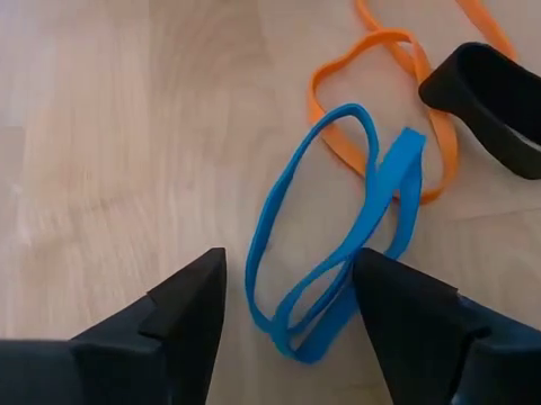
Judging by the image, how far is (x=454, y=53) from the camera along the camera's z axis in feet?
0.386

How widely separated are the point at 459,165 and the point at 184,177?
9.5 centimetres

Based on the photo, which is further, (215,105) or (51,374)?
(215,105)

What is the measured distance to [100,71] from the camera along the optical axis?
5.62 inches

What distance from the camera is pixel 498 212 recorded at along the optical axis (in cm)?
12.1

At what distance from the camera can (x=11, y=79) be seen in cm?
14.2

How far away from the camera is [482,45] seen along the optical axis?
117mm

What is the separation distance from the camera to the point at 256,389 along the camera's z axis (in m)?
0.101

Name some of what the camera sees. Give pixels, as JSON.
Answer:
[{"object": "wide black band", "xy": [511, 107]}, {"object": "blue rubber band", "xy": [330, 248]}, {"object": "orange band", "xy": [391, 101]}]

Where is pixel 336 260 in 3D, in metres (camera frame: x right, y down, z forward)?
(0.019, 0.017, 0.108)

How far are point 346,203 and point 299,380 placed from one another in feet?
0.184

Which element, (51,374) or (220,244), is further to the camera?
(220,244)

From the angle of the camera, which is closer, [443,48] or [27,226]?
[27,226]

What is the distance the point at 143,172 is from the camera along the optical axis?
12.6 centimetres

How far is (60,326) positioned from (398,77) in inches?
5.68

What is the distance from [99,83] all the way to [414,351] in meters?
0.140

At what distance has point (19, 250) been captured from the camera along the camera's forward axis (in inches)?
4.57

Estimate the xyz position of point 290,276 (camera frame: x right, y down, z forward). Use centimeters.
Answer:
(0.6, 2.3, 11.2)
